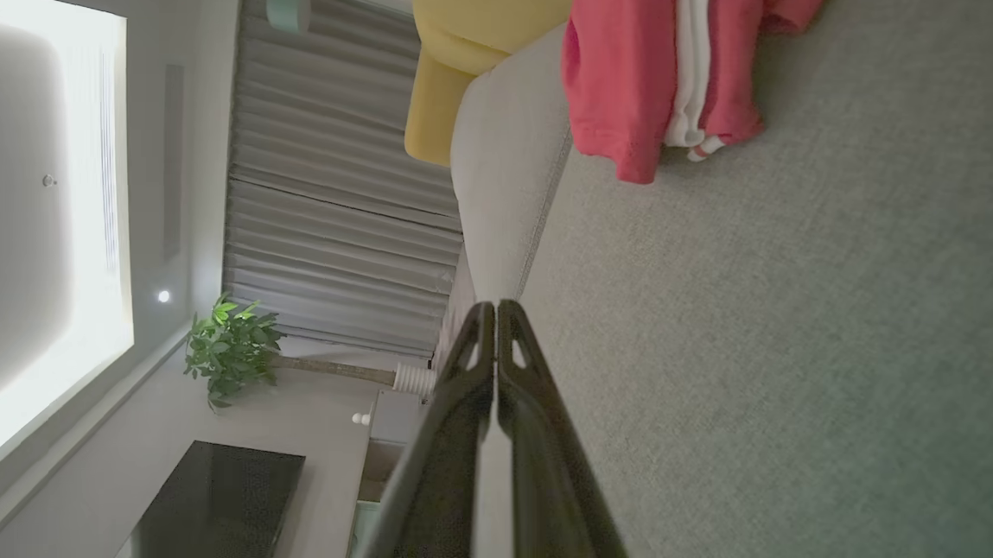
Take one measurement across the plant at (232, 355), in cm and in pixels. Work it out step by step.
True size ≈ 74.0 cm
Edge pixels: (223, 407), (240, 310)
Size in the image = √((240 − 223)² + (407 − 310)²) = 98 px
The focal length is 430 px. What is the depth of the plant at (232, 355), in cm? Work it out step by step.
Depth = focal length × true size ÷ size in the image = 430 × 74.0 ÷ 98 = 324.7 cm
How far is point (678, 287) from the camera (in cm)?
19.0
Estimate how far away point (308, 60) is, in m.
3.243
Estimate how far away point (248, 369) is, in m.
3.209
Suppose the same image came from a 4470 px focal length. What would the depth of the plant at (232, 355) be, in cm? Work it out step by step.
Depth = focal length × true size ÷ size in the image = 4470 × 74.0 ÷ 98 = 3375.3 cm
